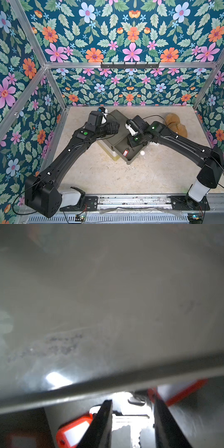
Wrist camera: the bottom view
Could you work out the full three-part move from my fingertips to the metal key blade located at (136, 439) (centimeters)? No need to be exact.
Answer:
Right: 1 centimetre; down: 4 centimetres; forward: 0 centimetres.
